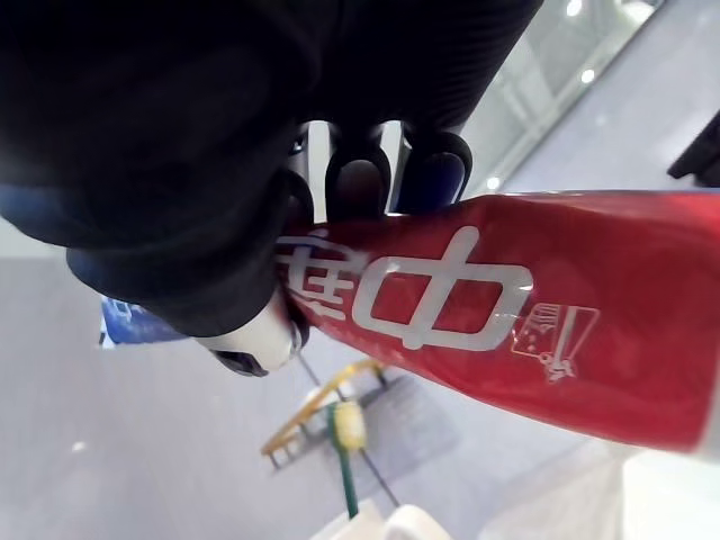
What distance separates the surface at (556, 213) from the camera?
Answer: Approximately 0.062 meters.
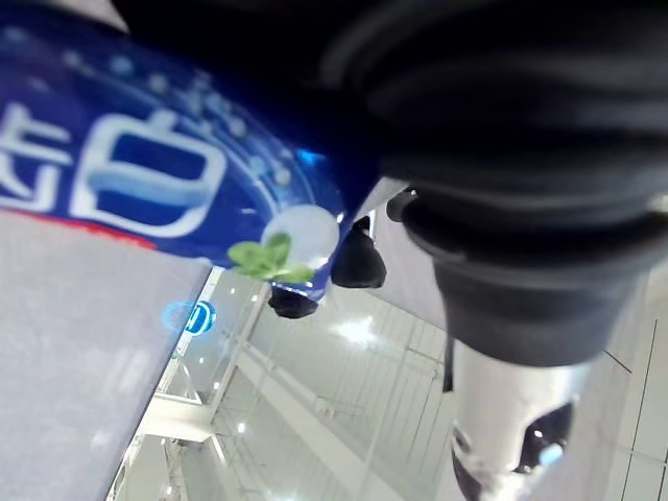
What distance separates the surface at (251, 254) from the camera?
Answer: Approximately 0.080 meters.
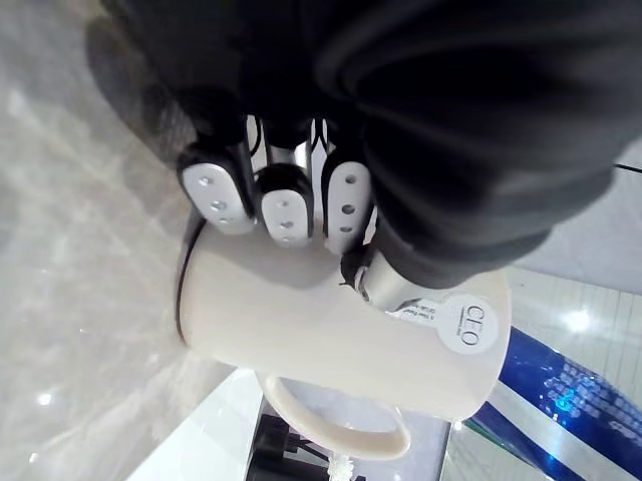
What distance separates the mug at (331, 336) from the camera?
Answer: Approximately 0.134 meters.
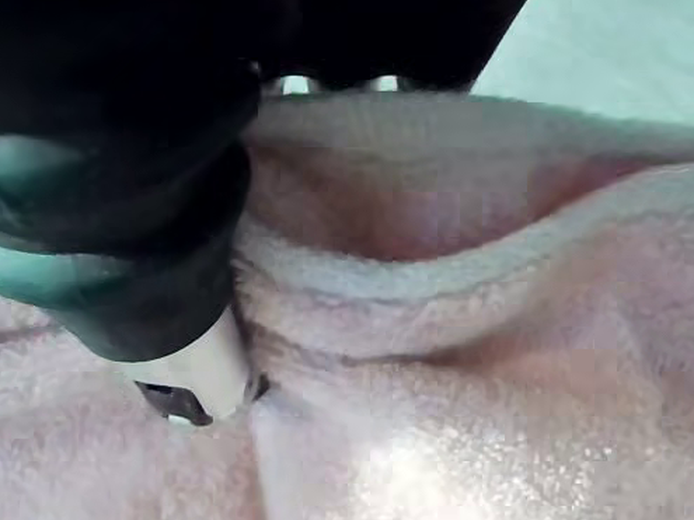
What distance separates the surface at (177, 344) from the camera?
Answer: Approximately 0.068 meters.
